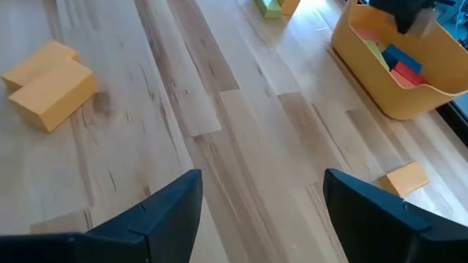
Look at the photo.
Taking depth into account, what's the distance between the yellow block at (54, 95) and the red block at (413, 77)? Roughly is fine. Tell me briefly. Somewhere around 45 cm.
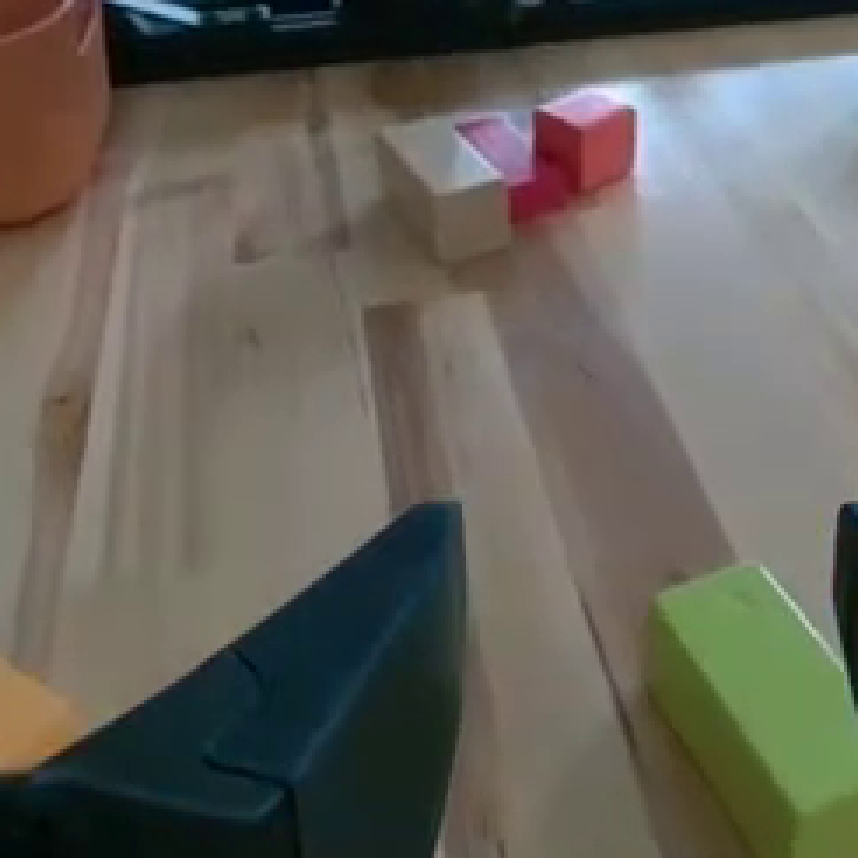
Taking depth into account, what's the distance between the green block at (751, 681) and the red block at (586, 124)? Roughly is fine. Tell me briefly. Somewhere around 26 cm.
